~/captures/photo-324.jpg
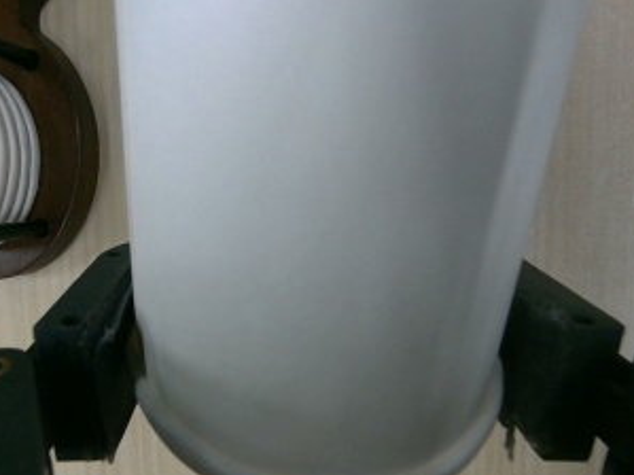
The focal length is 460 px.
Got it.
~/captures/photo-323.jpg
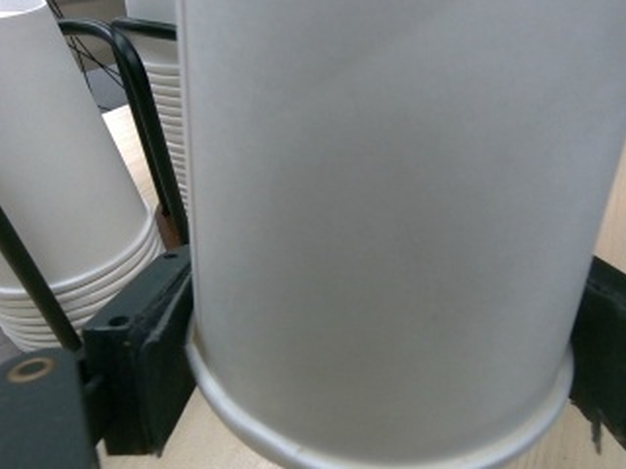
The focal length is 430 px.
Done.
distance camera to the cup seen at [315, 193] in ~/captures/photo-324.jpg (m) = 0.05
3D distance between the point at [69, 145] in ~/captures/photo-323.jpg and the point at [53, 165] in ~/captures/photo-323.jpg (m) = 0.01
